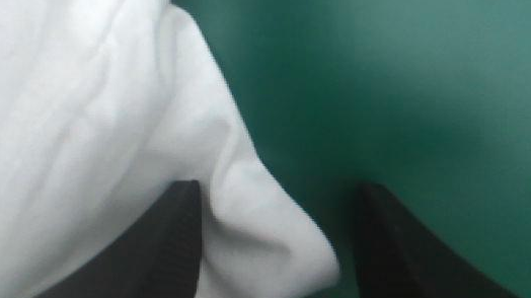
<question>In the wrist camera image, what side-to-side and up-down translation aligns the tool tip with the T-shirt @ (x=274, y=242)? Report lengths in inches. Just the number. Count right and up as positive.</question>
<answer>0.0, -0.2</answer>
